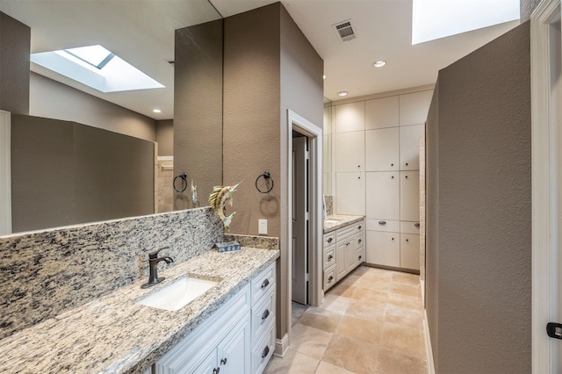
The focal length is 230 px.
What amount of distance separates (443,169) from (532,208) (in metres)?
0.52

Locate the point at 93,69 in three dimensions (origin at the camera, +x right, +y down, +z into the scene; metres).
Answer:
(-0.93, -0.58, 1.16)

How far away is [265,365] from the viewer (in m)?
1.80

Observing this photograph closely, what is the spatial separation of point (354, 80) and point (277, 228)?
2838 mm

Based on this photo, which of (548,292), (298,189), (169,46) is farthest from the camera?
(298,189)

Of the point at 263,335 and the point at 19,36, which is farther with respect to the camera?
the point at 263,335

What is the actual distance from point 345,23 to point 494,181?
79.9 inches

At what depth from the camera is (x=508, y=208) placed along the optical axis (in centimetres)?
103

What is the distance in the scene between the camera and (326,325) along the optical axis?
8.04 ft

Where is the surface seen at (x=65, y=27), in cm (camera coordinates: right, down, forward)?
(-98, -73, 106)

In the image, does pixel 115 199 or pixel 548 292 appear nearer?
pixel 548 292

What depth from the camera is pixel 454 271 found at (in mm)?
1329

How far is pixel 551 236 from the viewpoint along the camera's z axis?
848 mm

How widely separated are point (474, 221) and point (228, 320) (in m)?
1.38

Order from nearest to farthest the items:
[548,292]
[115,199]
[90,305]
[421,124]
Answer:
[548,292]
[90,305]
[115,199]
[421,124]

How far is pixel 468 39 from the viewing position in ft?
8.57

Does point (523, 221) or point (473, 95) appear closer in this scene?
point (523, 221)

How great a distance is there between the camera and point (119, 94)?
4.21 feet

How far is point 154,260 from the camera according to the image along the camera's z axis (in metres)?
1.30

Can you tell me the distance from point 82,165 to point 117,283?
0.61 m

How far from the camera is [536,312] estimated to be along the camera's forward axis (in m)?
0.89

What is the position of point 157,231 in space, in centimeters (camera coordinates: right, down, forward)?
(-77, 28, 145)

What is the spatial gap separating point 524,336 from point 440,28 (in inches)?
117
